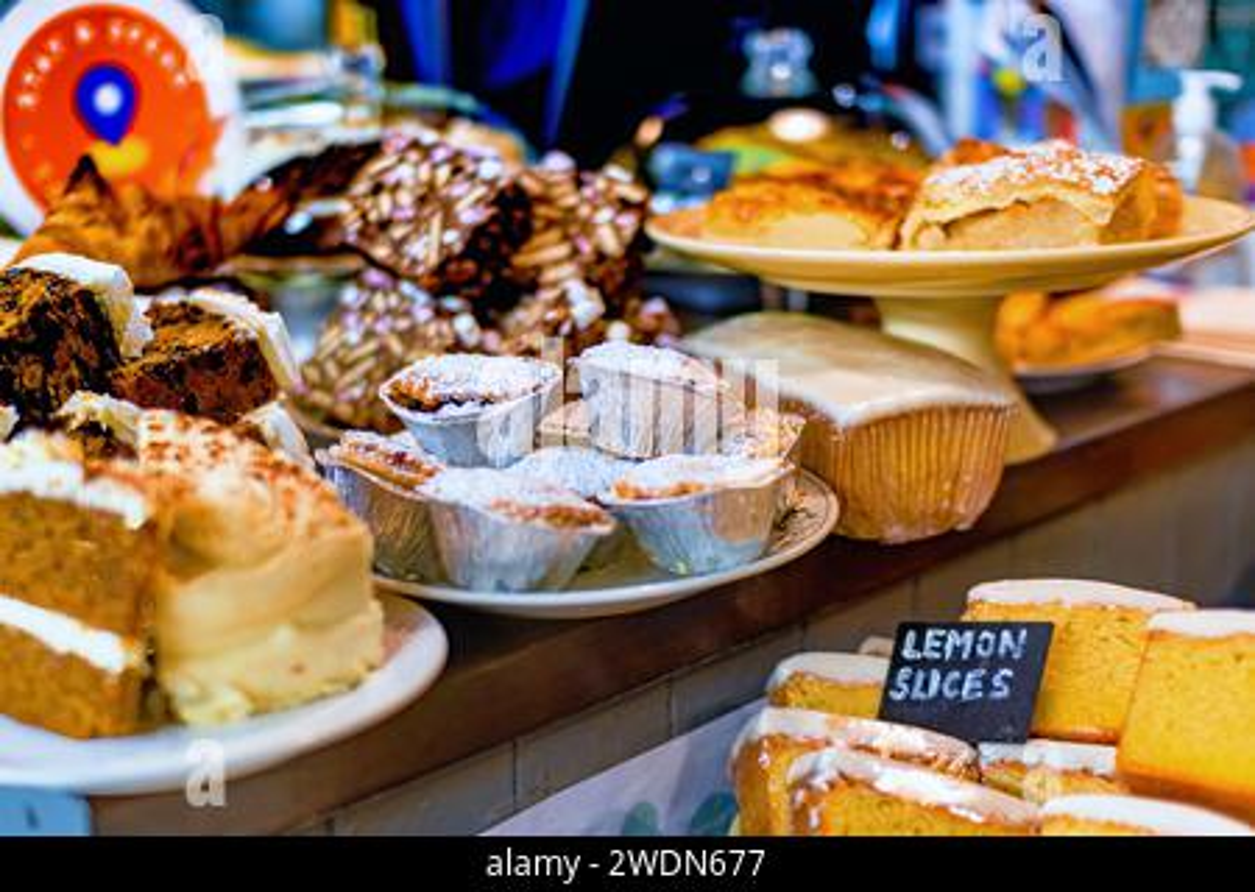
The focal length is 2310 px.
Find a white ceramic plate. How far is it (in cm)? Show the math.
Location: (640, 572)
Edges: (389, 589), (835, 522)
Apparent size = √((835 − 389)² + (589 − 522)²) = 451 px
Physical size ≈ 19.3 cm
Distance = focal length × physical size / apparent size = 2310 × 19.3 / 451 = 98.9 cm
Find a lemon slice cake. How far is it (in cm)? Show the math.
Location: (818, 734)
Edges: (732, 773), (971, 748)
Apparent size = √((971 − 732)² + (773 − 748)²) = 240 px
Physical size ≈ 10.5 cm
Distance = focal length × physical size / apparent size = 2310 × 10.5 / 240 = 101.1 cm
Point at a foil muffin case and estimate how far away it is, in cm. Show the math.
Location: (704, 525)
Edges: (634, 533), (776, 514)
Apparent size = √((776 − 634)² + (533 − 514)²) = 143 px
Physical size ≈ 6.1 cm
Distance = focal length × physical size / apparent size = 2310 × 6.1 / 143 = 98.5 cm
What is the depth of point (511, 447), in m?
1.03
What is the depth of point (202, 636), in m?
0.87
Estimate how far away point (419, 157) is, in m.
1.25
